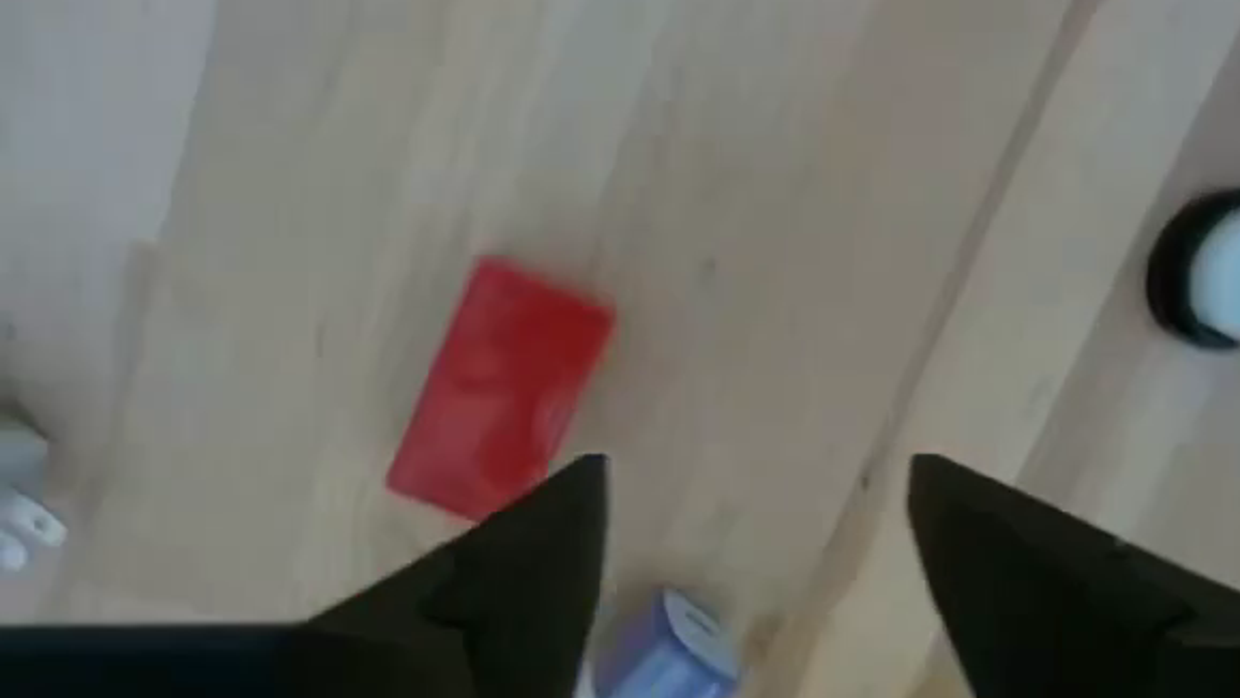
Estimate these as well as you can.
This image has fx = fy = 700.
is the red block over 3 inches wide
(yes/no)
No.
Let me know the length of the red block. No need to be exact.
Approximately 2 inches.
